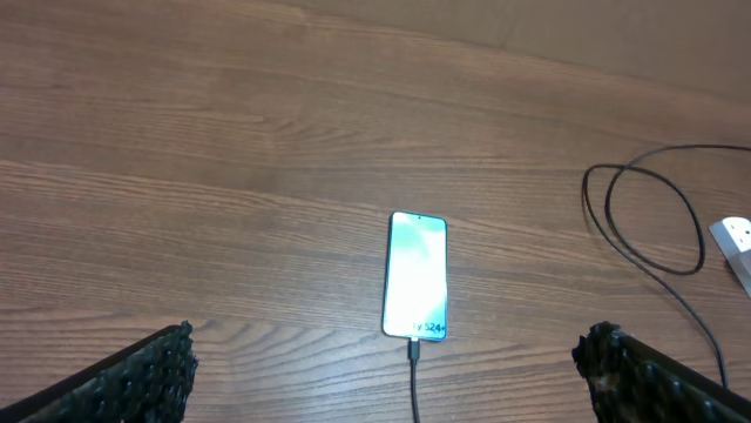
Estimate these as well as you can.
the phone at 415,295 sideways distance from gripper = 5 centimetres right
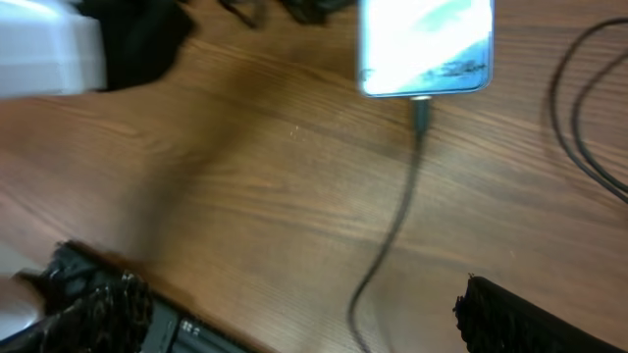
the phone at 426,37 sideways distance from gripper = 7 centimetres right
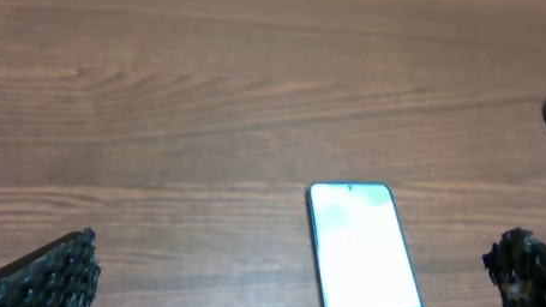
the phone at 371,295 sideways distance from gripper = 7 centimetres right
